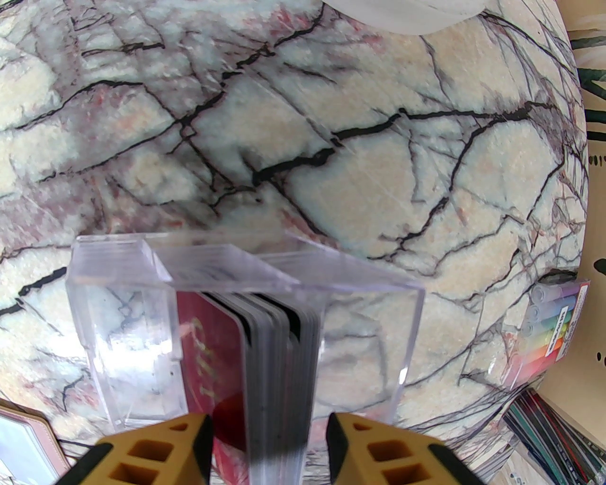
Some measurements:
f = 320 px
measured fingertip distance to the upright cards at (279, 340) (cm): 3.1
